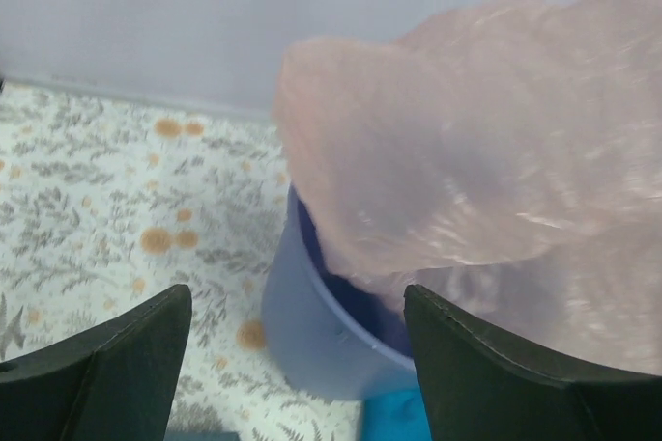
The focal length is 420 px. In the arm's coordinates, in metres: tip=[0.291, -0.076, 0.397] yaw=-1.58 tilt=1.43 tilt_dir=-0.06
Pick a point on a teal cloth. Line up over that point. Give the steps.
Teal cloth: pixel (393, 439)
Going straight down, the gripper lands at: (208, 423)
Error right in the image ≈ 0.215 m
Error up in the image ≈ -0.014 m
Image right, in the arm's axes = (cos(yaw), sin(yaw)) = (cos(-1.58), sin(-1.58)) = (-0.009, -1.000)
Image up, in the arm's axes = (-sin(yaw), cos(yaw)) = (1.000, -0.009)
Move = error right × image right + error up × image up = 0.215 × (-0.009, -1.000) + (-0.014) × (1.000, -0.009) = (-0.016, -0.215) m
New position = tip + move = (0.291, -0.076) + (-0.016, -0.215) = (0.275, -0.291) m
Length of the move = √((-0.016)² + (-0.215)²) = 0.216 m
Lined up already (within 0.02 m)? 0.216 ≥ 0.02, so no
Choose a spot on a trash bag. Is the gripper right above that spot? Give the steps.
Trash bag: pixel (456, 193)
Going straight down, the gripper lands at: (208, 423)
Error right in the image ≈ 0.097 m
Error up in the image ≈ 0.080 m
Image right, in the arm's axes = (cos(yaw), sin(yaw)) = (cos(-1.58), sin(-1.58)) = (-0.009, -1.000)
Image up, in the arm's axes = (-sin(yaw), cos(yaw)) = (1.000, -0.009)
Move = error right × image right + error up × image up = 0.097 × (-0.009, -1.000) + 0.080 × (1.000, -0.009) = (0.079, -0.098) m
New position = tip + move = (0.291, -0.076) + (0.079, -0.098) = (0.370, -0.174) m
Length of the move = √(0.079² + (-0.098)²) = 0.126 m
Lined up (within 0.02 m)? 0.126 ≥ 0.02, so no
